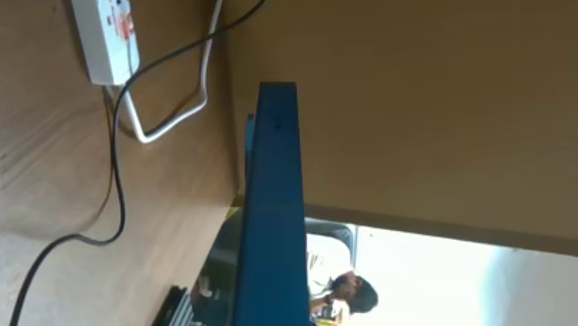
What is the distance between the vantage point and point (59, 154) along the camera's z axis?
399 mm

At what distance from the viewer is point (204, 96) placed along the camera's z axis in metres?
0.72

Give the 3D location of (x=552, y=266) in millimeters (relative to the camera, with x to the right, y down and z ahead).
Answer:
(1498, 587, 2632)

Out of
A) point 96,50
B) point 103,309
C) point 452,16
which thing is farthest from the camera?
point 452,16

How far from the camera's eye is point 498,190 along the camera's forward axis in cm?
83.2

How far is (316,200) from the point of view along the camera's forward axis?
0.94 meters

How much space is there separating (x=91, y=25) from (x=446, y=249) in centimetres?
263.5

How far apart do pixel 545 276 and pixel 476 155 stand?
7.506 ft

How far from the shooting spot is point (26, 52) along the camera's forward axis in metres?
0.35

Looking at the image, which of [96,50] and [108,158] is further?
[108,158]

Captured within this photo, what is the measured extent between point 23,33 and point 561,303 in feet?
10.23

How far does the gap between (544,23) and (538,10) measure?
0.02 meters

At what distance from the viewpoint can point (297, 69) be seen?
80.4 cm

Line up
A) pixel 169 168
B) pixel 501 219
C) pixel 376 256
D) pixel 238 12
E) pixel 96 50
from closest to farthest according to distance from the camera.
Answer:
1. pixel 96 50
2. pixel 169 168
3. pixel 238 12
4. pixel 501 219
5. pixel 376 256

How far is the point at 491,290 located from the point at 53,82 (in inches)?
113.73

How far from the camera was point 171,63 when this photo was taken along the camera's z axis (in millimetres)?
608

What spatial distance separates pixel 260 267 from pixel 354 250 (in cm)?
272.8

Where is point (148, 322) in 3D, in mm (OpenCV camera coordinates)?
(-182, 206, 592)

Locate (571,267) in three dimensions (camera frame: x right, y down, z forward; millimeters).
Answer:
(1596, 592, 2617)

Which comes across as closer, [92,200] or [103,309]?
[92,200]

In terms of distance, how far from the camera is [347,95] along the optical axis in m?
0.81

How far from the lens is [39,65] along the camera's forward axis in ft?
1.21

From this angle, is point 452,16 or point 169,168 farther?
point 452,16
